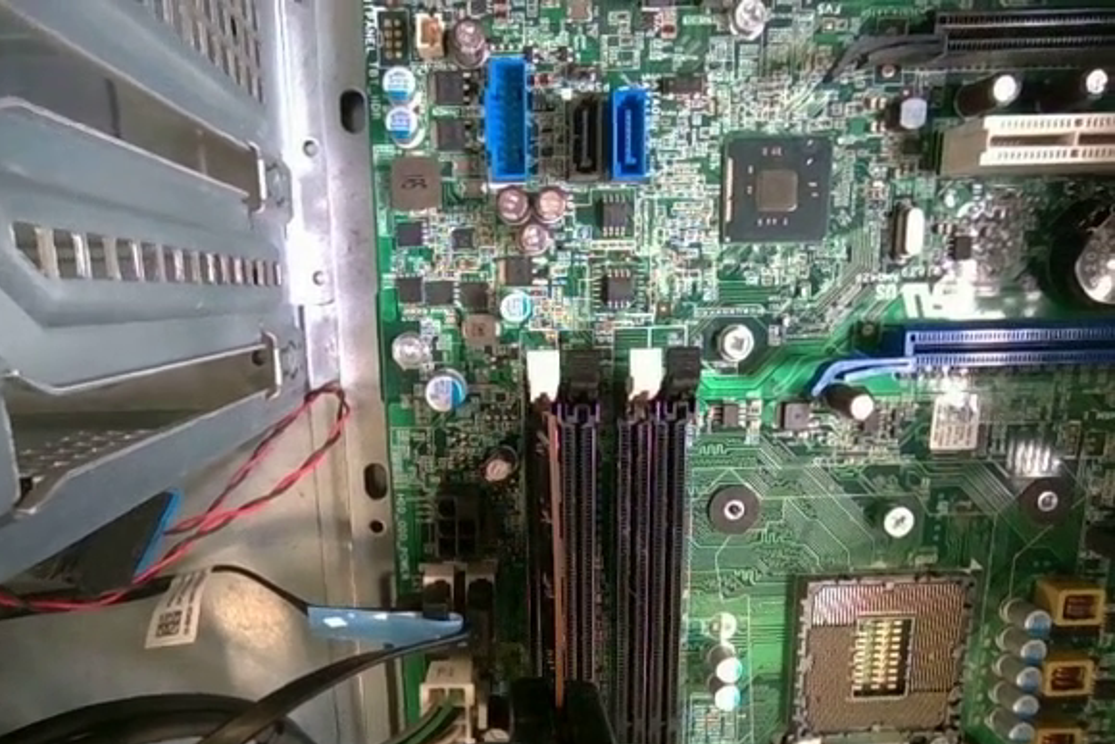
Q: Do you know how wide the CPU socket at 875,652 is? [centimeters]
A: 4.1 centimeters, roughly.
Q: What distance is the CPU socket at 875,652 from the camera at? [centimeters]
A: 18.6 centimeters from the camera.
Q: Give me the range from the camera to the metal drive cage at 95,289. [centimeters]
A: It's about 8.5 centimeters away.
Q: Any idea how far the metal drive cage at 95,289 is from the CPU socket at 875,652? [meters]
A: roughly 0.183 meters
